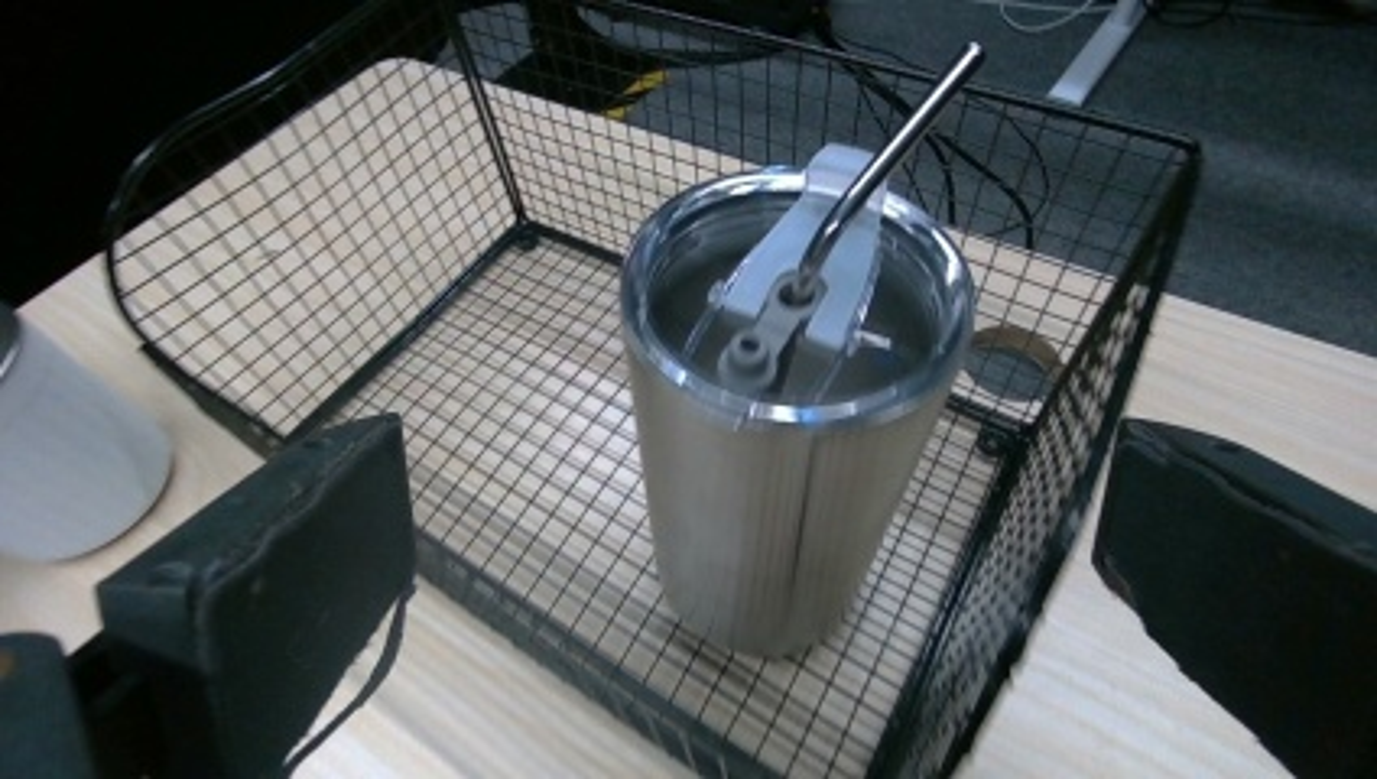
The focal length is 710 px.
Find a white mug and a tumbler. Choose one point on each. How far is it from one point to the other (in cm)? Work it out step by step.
White mug: at (63, 446), depth: about 30.1 cm
Tumbler: at (790, 423), depth: about 15.3 cm
Offset across the image: about 29.1 cm
Depth offset = 30.1 - 15.3 = 14.8 cm
Total distance = sqrt(offset across the image^2 + depth offset^2) = sqrt(29.1^2 + 14.8^2) = 32.6 cm
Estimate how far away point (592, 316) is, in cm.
40.4
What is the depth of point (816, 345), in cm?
16.1
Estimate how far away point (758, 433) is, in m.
0.156
